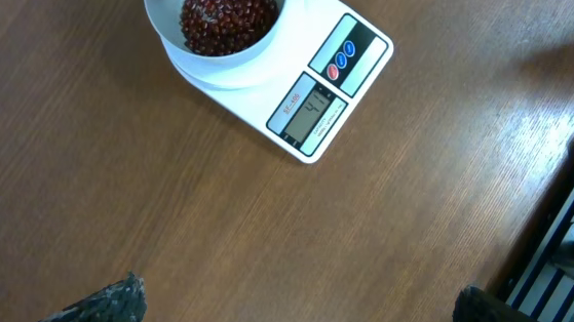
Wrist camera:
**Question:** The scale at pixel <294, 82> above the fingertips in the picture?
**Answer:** yes

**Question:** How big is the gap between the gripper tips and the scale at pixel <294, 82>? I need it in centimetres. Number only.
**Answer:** 27.1

